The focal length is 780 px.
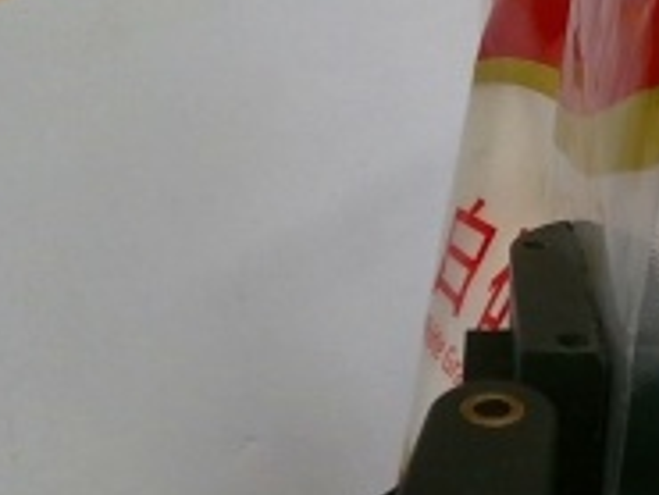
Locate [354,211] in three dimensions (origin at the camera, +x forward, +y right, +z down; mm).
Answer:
(260, 9, -12)

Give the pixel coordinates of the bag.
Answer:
(582, 101)

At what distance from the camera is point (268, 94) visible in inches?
10.76

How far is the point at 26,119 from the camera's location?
26.3 cm

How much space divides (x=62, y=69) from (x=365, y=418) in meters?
0.15

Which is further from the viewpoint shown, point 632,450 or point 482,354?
point 482,354

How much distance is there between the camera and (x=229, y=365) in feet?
0.78

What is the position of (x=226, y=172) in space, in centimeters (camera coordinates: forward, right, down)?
(26.2, -3.1, -2.4)

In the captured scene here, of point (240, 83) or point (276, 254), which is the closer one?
point (276, 254)

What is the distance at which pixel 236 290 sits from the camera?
24.8cm

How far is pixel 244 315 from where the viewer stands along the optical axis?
9.64 inches

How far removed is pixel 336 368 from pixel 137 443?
0.06 m

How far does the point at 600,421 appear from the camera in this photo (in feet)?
0.25

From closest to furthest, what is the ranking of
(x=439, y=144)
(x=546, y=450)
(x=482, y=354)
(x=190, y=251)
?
(x=546, y=450) < (x=482, y=354) < (x=190, y=251) < (x=439, y=144)

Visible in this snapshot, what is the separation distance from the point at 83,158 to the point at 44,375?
68 mm

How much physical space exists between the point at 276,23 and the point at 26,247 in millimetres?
110

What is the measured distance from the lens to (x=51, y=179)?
0.841ft

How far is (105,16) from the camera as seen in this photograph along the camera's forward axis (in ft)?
0.92
